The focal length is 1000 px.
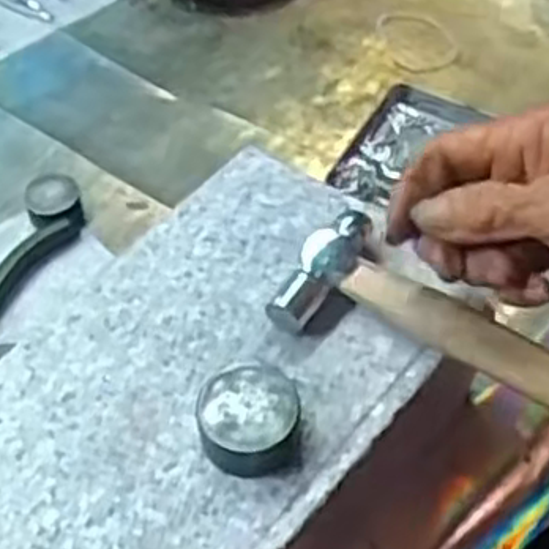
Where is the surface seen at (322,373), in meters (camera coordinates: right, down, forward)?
(0.019, 0.039, 0.403)

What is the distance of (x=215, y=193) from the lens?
465 millimetres

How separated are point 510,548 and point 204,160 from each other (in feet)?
0.879

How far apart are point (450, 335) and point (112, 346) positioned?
0.137 meters

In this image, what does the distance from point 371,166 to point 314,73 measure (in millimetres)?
87

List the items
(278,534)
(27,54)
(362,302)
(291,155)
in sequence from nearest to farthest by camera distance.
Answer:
(278,534) < (362,302) < (291,155) < (27,54)

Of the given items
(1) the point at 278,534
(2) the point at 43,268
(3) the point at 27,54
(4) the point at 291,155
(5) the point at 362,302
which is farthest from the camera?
(3) the point at 27,54

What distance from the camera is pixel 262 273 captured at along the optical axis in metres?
0.437

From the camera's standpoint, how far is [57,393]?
403 millimetres

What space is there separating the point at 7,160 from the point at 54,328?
8.23 inches

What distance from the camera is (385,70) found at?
623 mm

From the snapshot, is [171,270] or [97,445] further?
[171,270]

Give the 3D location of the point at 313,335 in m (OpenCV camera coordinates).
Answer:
(0.016, 0.025, 0.414)

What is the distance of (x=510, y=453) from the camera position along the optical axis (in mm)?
484

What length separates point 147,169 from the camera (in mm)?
587

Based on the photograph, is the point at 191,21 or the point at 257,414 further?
the point at 191,21

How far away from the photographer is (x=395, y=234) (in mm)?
388

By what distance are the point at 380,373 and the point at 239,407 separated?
0.064m

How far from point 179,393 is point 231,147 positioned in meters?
0.228

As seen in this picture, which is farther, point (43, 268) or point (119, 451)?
point (43, 268)

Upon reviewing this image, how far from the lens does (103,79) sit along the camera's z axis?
63.7 centimetres

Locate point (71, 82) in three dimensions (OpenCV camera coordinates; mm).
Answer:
(-131, -124, 638)

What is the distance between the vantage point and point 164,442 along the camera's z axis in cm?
38.7
